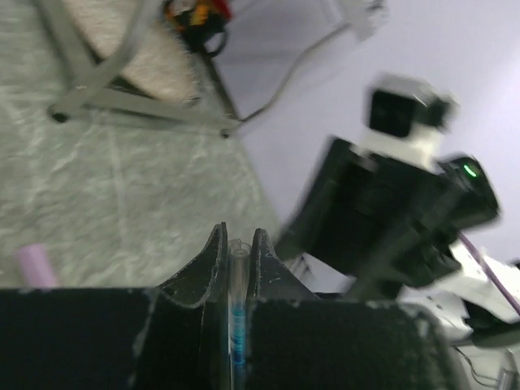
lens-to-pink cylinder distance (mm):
296
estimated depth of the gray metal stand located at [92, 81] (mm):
353
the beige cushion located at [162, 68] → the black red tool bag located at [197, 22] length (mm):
148
